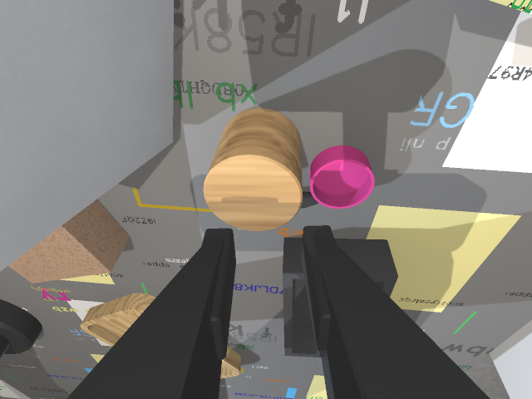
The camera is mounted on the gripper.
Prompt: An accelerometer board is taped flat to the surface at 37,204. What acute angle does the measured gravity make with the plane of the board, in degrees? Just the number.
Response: 16

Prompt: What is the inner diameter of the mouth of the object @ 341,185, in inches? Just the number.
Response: 1

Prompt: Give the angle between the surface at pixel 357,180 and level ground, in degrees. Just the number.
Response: 1

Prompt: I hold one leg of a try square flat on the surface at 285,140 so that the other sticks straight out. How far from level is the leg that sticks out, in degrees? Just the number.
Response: 0

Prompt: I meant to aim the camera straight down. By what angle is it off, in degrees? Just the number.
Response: 41

